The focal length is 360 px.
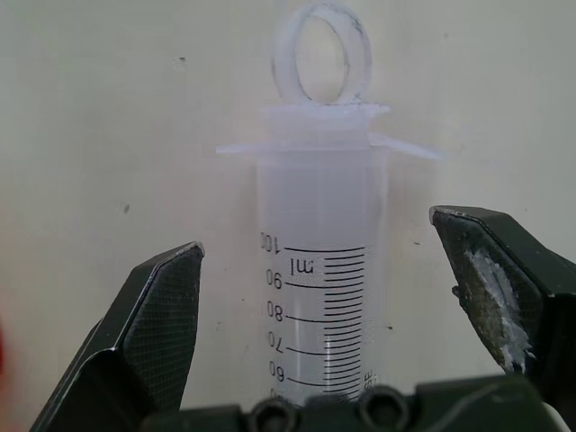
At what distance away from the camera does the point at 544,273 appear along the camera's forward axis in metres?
0.062

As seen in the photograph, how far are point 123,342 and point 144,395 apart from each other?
0.038ft

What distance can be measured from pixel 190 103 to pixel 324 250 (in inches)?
2.63

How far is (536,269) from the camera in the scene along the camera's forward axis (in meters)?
0.063

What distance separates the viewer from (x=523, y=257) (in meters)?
0.066

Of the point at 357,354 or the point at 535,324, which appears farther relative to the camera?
the point at 357,354

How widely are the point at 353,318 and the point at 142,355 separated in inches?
2.50

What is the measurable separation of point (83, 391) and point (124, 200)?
0.082 meters

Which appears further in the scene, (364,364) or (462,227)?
(364,364)

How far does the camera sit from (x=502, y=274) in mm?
70

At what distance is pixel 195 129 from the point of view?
12.1cm

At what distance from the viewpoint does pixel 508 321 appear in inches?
2.73

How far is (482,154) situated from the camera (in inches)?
4.74

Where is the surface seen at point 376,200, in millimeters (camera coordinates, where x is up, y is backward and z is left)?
(4, -107, -28)

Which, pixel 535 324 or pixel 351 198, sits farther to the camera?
pixel 351 198

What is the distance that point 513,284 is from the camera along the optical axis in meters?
0.067

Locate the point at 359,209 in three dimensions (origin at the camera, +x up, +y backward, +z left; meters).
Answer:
(0.002, -0.103, -0.022)

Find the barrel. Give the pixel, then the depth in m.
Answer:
(319, 271), 0.104 m
